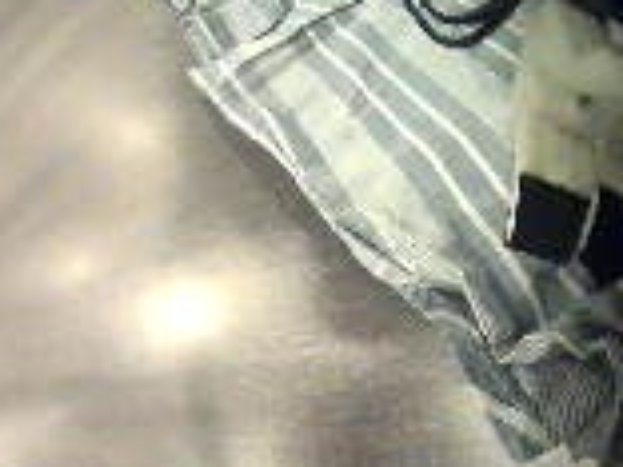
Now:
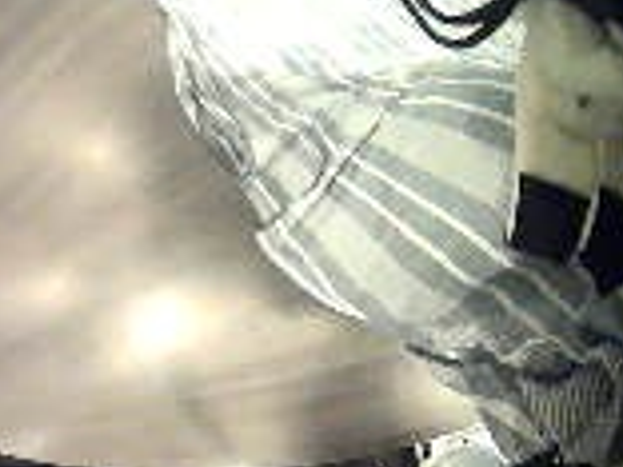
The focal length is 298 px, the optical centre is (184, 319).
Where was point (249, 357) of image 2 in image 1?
out of view
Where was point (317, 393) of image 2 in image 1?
out of view
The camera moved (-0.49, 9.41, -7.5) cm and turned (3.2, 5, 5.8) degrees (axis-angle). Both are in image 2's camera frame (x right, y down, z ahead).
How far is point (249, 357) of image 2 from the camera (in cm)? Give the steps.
Same point in image 1: out of view, so can't triangulate
Depth ~ 27.2 cm
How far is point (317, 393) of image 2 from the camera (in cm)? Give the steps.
Same point in image 1: out of view, so can't triangulate
Depth ~ 25.4 cm
